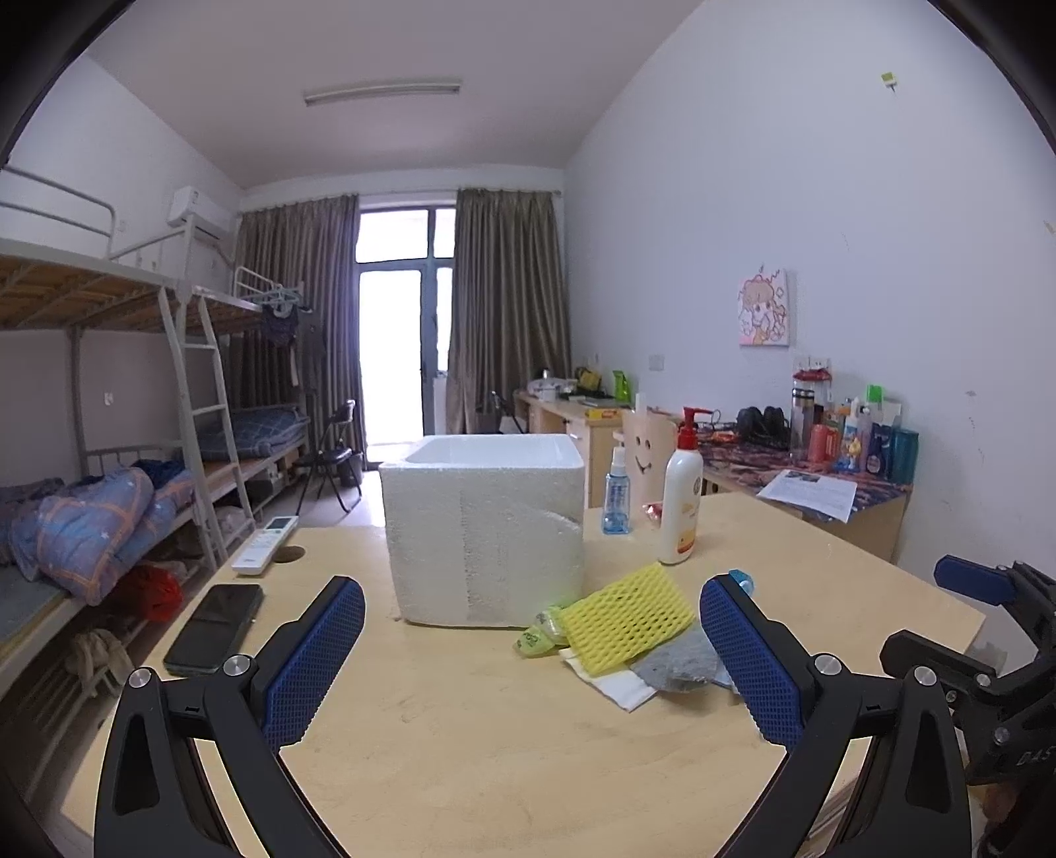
Which direction, right or left, would a robot push the white remote to get it to the white foam box located at (482, 513)?
Options: right | left
Answer: right
Is the white foam box located at (482, 513) too wide for the robot's fingers, which open to 90 millimeters?
Options: No | Yes
Answer: Yes
what's the camera-frame offset from the black phone located at (222, 618) to the white foam box located at (482, 513) (left/right, up/down, forward/back)?
Options: right: 284 millimeters, down: 121 millimeters, forward: 25 millimeters | left: 284 millimeters, down: 121 millimeters, forward: 25 millimeters | right: 284 millimeters, up: 121 millimeters, forward: 25 millimeters | left: 284 millimeters, up: 121 millimeters, forward: 25 millimeters
Answer: right: 284 millimeters, up: 121 millimeters, forward: 25 millimeters
